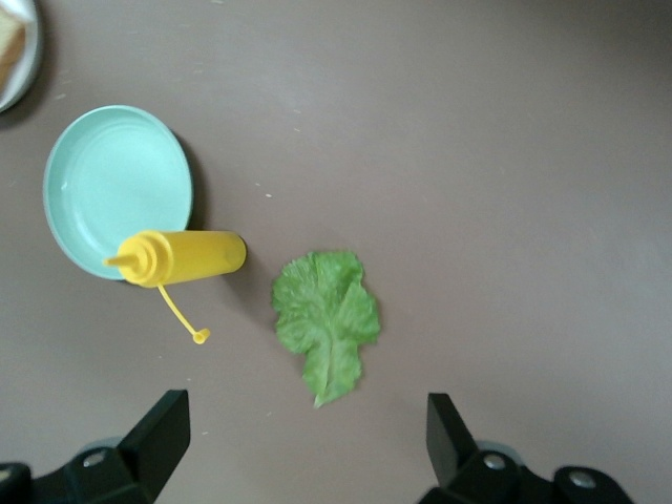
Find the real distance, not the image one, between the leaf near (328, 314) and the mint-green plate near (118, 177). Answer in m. Estimated: 0.302 m.
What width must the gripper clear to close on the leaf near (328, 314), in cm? Just about 10.4 cm.
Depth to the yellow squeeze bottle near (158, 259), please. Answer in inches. It's 12.5 in away.
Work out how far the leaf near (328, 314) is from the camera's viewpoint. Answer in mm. Maybe 429 mm.
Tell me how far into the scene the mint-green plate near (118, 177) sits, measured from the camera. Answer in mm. The mint-green plate near (118, 177) sits about 484 mm away.
